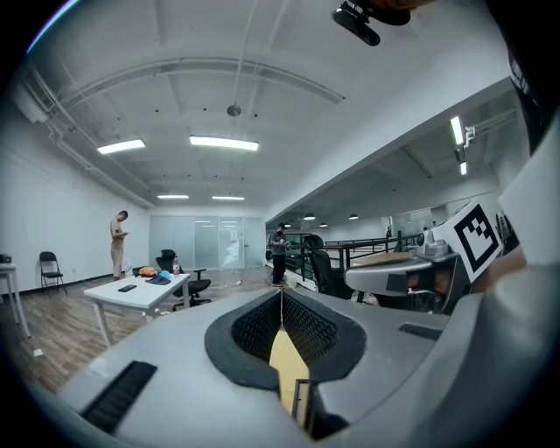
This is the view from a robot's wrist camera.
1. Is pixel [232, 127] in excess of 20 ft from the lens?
No.
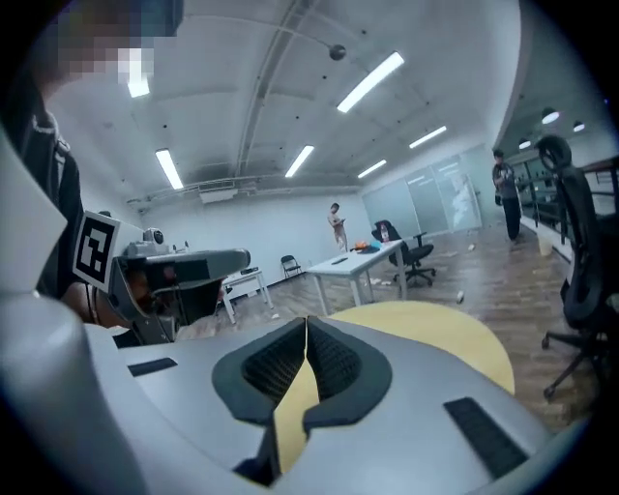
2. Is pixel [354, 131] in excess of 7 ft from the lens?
Yes.
